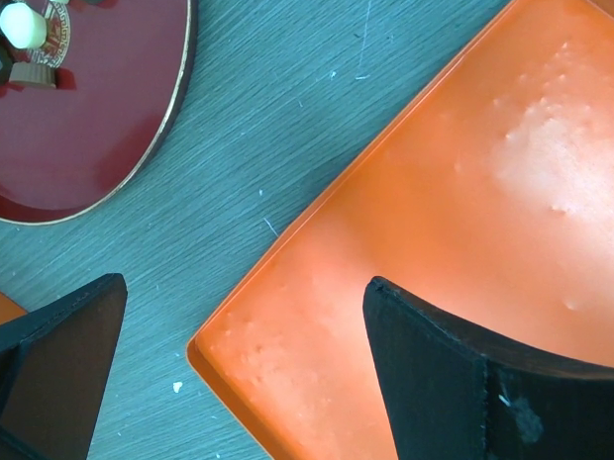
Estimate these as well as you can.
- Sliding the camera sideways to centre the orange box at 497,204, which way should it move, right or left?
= right
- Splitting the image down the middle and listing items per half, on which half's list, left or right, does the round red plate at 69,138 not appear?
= right
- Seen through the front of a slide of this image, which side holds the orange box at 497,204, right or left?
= right
